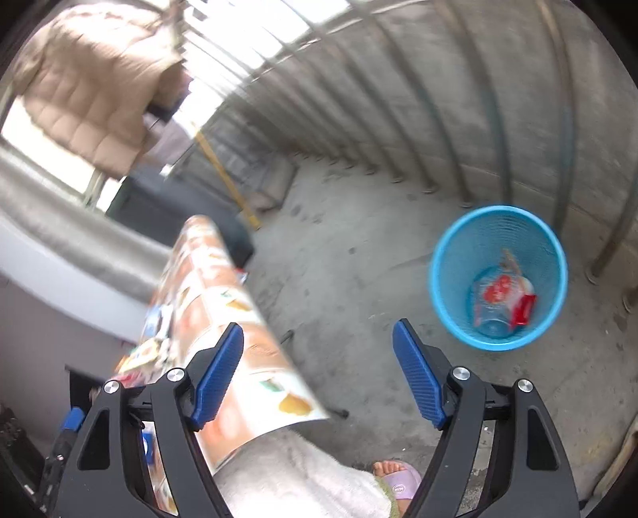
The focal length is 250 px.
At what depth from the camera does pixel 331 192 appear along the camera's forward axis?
1072 millimetres

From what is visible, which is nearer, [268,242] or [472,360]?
[472,360]

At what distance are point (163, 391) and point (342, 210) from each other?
95.5 cm

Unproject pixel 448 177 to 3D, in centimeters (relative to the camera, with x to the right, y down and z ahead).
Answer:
(43.3, -27.9, 68.5)

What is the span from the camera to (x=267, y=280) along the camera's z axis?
1.11 metres

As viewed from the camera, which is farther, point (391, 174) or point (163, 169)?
point (163, 169)

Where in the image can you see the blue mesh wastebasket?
(498, 279)

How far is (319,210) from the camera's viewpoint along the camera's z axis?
3.493 ft

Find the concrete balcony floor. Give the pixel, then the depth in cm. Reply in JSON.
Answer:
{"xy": [351, 247], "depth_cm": 85.6}

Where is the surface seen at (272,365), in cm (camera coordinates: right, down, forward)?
(-5.3, 12.5, 27.9)

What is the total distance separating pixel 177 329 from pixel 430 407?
42.4 centimetres

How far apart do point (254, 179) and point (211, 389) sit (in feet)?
4.82

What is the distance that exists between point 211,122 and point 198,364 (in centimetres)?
173.4

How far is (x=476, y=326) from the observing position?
1.421 feet

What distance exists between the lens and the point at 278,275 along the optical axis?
3.514 feet

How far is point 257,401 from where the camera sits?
0.22 meters

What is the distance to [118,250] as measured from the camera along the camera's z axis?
835mm

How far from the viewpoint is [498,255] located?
416 millimetres

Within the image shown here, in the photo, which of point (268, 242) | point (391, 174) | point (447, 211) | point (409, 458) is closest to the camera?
point (409, 458)
